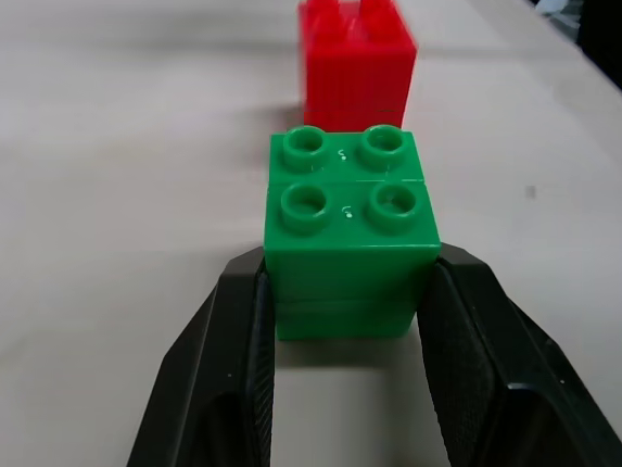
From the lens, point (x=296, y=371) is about 3.6 in away.
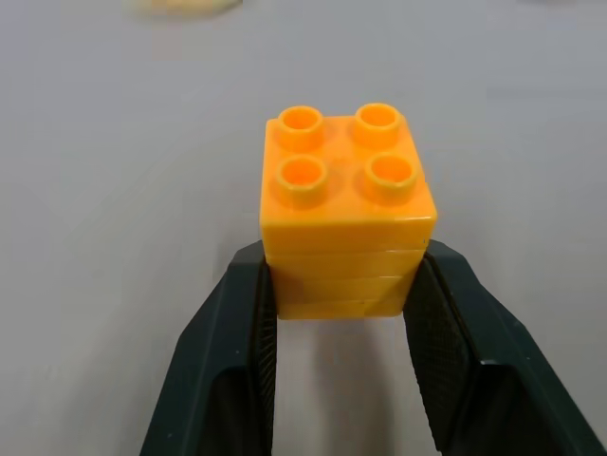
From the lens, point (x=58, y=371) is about 4.3 in away.
